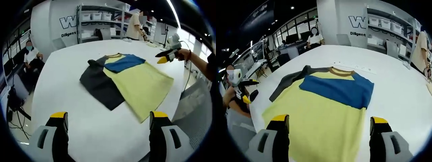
The spot at (100, 55) lies at roughly 0.503 metres from the camera.
The z-distance from the camera to the spot at (117, 30) is 2.394 metres.
The estimated depth of the spot at (160, 107) from the camera is 0.199 metres.
Measured in 3D, the distance from the spot at (66, 104) to the spot at (148, 25) is 4.779 metres.
Taking depth into account, the spot at (100, 55) and the spot at (117, 30) are 2.696 metres apart.
